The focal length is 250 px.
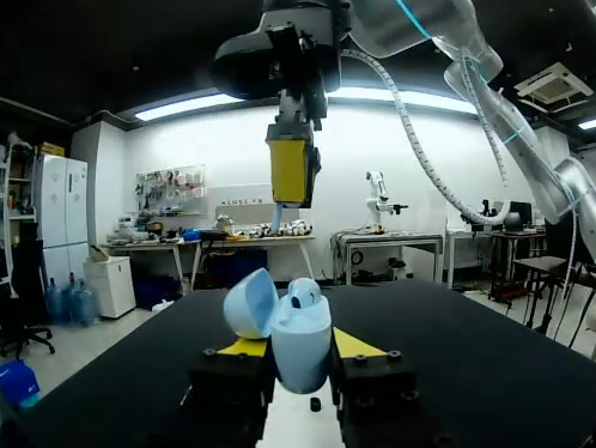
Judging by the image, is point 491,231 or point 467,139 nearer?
point 491,231

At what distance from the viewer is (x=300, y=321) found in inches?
3.47

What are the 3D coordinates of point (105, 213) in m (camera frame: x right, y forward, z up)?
(-2.677, 2.769, 0.177)

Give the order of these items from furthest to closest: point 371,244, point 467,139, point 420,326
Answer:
point 467,139 > point 371,244 > point 420,326

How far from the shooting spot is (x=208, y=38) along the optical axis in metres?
2.367

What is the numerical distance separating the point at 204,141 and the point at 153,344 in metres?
3.277

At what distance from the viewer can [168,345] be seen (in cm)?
33.3

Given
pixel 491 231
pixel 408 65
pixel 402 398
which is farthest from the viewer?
pixel 408 65

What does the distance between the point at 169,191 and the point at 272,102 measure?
183.4cm

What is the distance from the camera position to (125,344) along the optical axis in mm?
314

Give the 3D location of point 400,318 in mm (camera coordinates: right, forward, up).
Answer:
(190, 418, -174)

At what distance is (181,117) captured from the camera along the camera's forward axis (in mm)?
3173

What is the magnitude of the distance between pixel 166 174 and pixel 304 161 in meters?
3.530

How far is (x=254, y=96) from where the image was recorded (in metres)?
0.206

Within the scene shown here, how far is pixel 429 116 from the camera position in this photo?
121.85 inches

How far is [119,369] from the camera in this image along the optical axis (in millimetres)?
239

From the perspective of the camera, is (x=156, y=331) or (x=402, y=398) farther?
(x=156, y=331)

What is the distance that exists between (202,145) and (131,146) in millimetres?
1330

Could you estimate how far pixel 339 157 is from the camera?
309.9 centimetres

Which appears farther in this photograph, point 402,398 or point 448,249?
point 448,249

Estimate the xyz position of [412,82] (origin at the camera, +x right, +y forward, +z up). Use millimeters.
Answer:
(1457, 2660, 1865)

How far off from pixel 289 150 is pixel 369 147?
3.231 meters

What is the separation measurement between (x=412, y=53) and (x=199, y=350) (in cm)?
368.1
